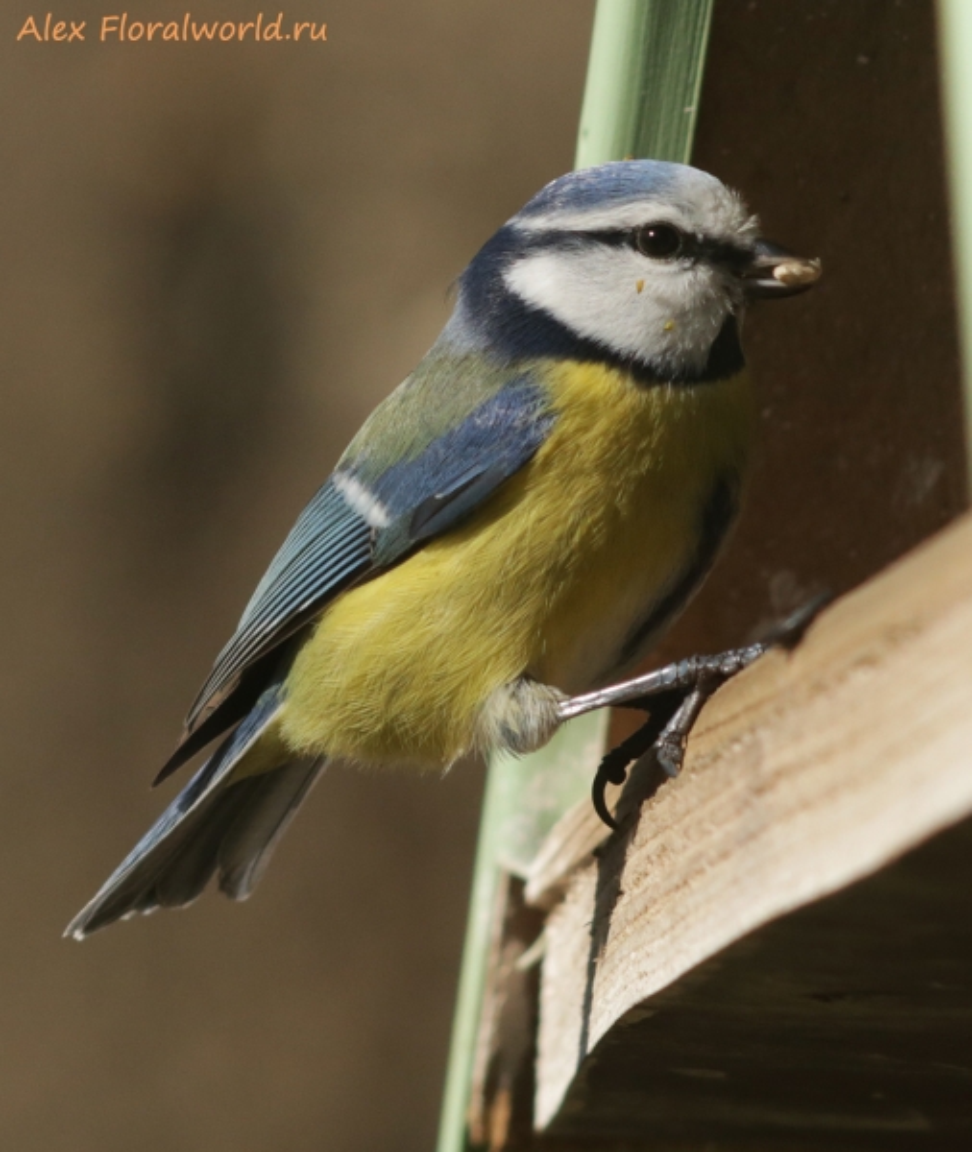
Query: Would you say the blue tit bird seen at (488, 517) sits under 100 mm away from the camera? Return a boolean.
Result: false
Query: The spot at pixel (923, 461) — depth, in mm? No need to be exact.
Result: 276 mm
Query: How far back from the lens is the spot at pixel (777, 144), in mm? No need to be exact.
Result: 272 mm
Query: Need the farther of the spot at pixel (886, 770) and the spot at pixel (604, 623) from the camera.
Result: the spot at pixel (604, 623)
Query: I'm wondering how far the blue tit bird seen at (488, 517) is from the spot at pixel (604, 623). Answer in mm. No need to be exact.
Result: 16 mm
Query: Estimate how far the spot at pixel (886, 770) lies from the spot at pixel (923, 461) in the physical scene. Answer in mm. No need to be exact.
Result: 112 mm
